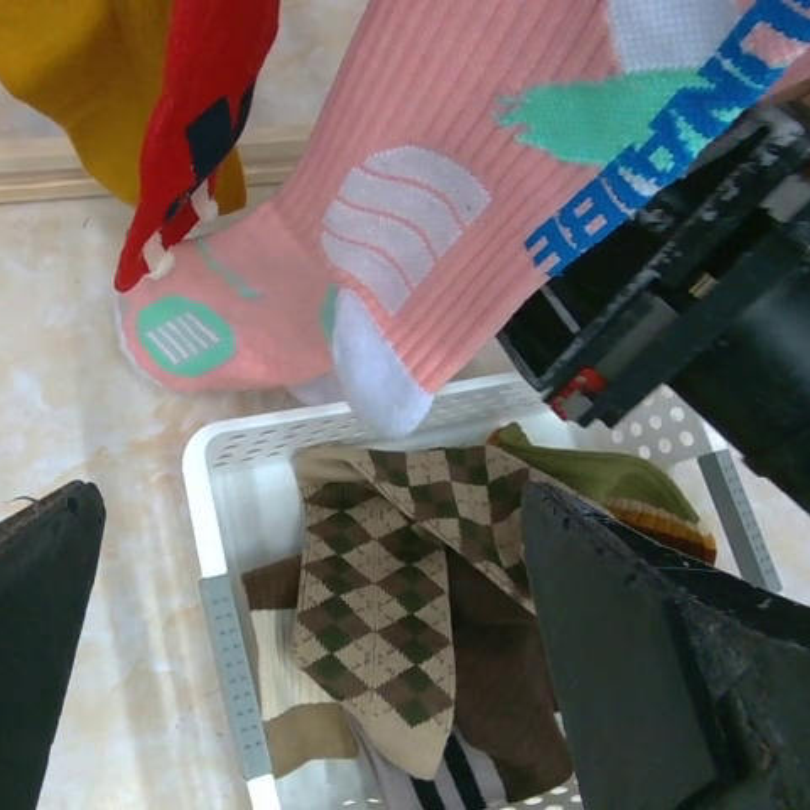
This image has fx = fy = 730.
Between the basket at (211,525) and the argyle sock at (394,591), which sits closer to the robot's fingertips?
basket
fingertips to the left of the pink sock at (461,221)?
Yes
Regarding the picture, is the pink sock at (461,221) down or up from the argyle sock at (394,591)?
up
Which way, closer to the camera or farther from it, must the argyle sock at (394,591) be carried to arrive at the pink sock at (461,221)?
closer
